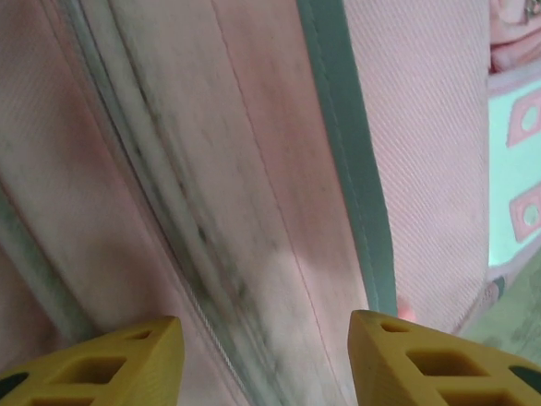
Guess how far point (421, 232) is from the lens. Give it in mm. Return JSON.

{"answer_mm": 160}

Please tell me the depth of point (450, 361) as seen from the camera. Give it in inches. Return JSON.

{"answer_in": 2.9}

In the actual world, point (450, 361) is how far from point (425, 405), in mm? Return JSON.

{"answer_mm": 21}

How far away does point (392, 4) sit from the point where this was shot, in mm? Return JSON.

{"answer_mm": 121}

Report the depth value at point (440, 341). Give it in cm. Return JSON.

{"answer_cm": 7.4}

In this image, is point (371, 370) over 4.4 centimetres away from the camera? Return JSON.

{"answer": true}

